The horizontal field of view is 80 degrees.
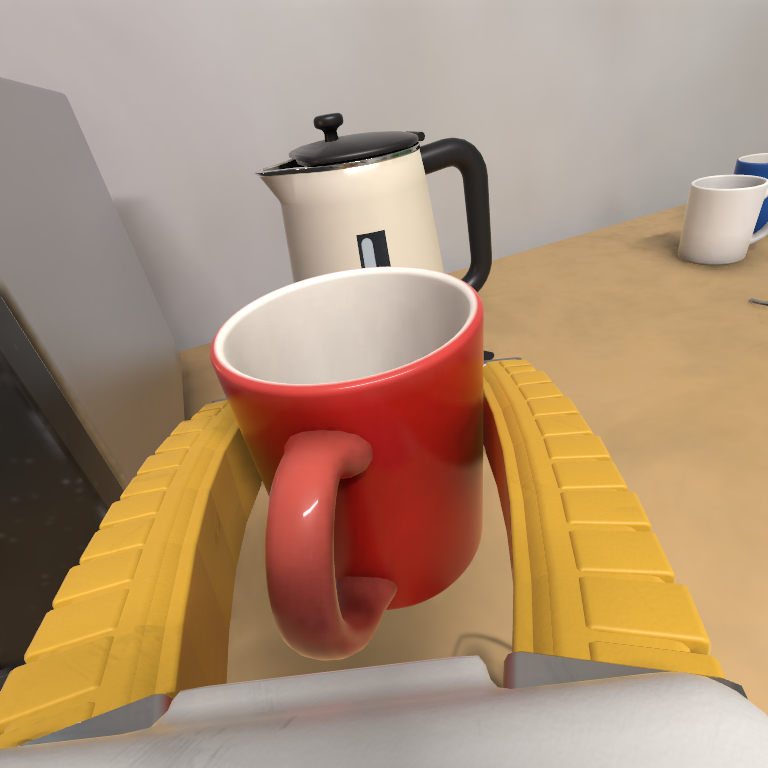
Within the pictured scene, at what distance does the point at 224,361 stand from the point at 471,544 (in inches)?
4.03

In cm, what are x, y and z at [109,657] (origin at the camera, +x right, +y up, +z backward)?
(-4.0, -4.0, -6.7)

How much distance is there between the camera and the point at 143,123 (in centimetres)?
52.4

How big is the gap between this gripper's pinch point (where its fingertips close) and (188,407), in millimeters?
378

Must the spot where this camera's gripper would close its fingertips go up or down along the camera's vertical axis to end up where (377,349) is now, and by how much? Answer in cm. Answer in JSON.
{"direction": "up", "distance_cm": 2.6}

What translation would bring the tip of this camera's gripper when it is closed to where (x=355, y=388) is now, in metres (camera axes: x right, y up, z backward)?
(-0.001, 0.011, 0.065)

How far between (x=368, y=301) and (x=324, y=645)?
0.376 ft

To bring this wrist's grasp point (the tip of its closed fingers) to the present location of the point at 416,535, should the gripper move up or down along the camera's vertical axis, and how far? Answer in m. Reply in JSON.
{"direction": "down", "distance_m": 0.033}

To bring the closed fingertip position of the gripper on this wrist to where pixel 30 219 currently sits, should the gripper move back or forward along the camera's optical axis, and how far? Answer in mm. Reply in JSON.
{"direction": "forward", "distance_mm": 53}

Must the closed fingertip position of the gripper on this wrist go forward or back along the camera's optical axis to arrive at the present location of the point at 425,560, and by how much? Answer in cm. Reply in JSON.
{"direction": "back", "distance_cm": 2.5}

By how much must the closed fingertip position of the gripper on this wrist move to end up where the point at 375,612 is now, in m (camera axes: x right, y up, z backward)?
(0.003, -0.054, 0.036)

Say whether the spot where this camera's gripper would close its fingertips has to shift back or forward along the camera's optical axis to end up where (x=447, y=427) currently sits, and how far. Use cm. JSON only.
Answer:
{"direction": "back", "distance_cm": 4.7}

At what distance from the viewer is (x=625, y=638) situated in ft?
0.190

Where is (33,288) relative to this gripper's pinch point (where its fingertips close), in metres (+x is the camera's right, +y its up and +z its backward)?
(-0.145, 0.053, -0.028)

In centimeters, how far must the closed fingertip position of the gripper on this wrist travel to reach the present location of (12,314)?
14.2

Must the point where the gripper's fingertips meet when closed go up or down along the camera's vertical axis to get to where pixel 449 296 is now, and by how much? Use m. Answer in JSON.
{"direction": "up", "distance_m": 0.041}

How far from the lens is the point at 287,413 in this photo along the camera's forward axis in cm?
10.9

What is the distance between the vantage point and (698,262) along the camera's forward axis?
60.2cm

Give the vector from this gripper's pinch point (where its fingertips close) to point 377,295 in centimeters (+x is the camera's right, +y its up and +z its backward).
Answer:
(0.3, 4.5, -0.2)

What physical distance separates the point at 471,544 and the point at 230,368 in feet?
0.331
